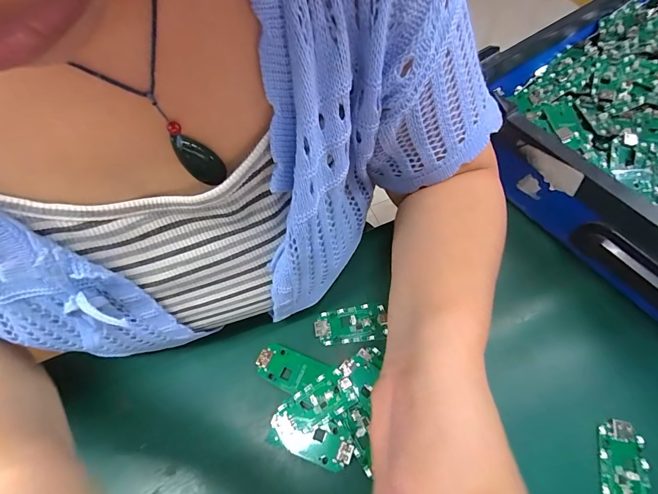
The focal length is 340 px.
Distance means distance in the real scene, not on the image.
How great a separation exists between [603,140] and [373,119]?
0.282m

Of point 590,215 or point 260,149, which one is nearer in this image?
point 260,149

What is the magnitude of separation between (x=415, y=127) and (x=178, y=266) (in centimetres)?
16.6

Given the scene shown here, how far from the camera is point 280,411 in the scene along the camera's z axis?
0.265 metres

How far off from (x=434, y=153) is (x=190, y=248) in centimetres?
16.6

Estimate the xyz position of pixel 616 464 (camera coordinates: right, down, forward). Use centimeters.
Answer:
(20.5, 15.5, 24.5)

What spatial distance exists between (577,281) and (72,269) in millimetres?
376

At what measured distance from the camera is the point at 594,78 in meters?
0.375

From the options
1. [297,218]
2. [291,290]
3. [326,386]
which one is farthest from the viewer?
[326,386]

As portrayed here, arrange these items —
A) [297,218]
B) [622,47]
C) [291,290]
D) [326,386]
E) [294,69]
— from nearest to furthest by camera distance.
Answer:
[294,69], [297,218], [291,290], [326,386], [622,47]

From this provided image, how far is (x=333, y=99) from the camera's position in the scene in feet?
0.560

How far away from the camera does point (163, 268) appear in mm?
199

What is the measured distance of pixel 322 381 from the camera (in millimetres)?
272

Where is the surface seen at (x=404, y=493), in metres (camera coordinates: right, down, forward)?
(0.025, 0.081, 0.113)

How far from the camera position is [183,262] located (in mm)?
203

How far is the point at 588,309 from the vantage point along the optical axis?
0.304 meters

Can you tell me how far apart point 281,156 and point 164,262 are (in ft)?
0.299

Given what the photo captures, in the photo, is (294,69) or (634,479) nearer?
(294,69)

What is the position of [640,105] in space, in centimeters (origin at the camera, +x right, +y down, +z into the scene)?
(32.5, -14.7, 35.9)

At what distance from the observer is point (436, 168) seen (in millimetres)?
240

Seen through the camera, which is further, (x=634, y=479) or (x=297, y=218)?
(x=634, y=479)

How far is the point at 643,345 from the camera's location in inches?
11.00

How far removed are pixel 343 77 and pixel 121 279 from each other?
15.7 centimetres
